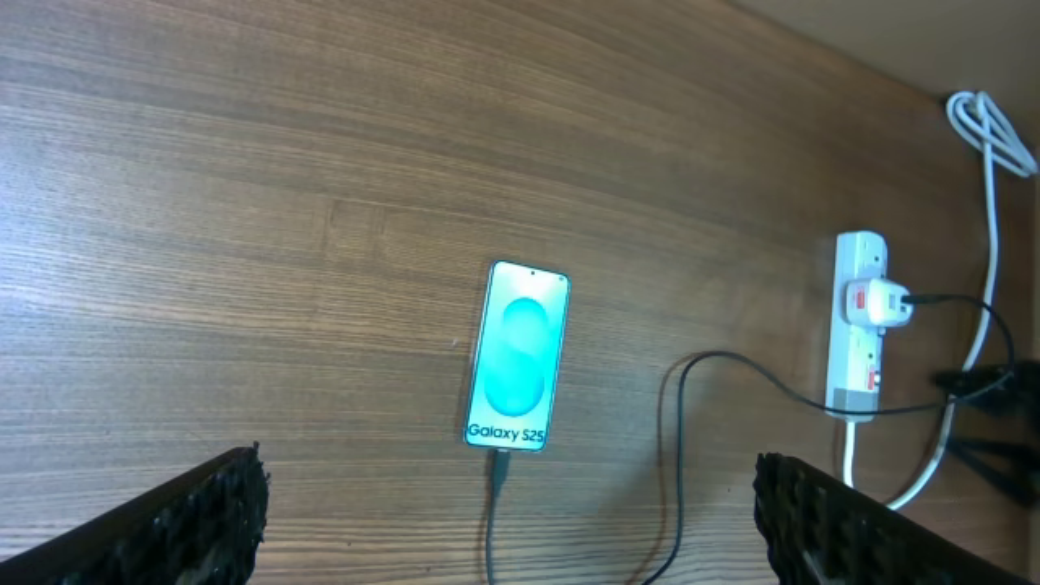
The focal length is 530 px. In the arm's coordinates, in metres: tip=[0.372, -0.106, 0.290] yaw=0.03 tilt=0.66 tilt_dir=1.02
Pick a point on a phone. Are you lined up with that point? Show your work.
Phone: at (528, 291)
Where the gripper would land if lowered vertically: (351, 371)
Offset right in the picture: about 0.134 m
Offset up in the picture: about 0.063 m
Picture right, in the arm's axes = (cos(yaw), sin(yaw)) = (cos(0.03), sin(0.03)) = (1.000, 0.030)
Picture up, in the arm's axes = (-sin(yaw), cos(yaw)) = (-0.030, 1.000)
Move = offset right * picture right + offset up * picture up = 0.134 * (1.000, 0.030) + 0.063 * (-0.030, 1.000) = (0.132, 0.067) m
Target = tip + move = (0.372, -0.106) + (0.132, 0.067) = (0.504, -0.039) m
Length of the move = sqrt(0.132^2 + 0.067^2) = 0.148 m
Lined up (within 0.02 m)? 0.148 >= 0.02, so no
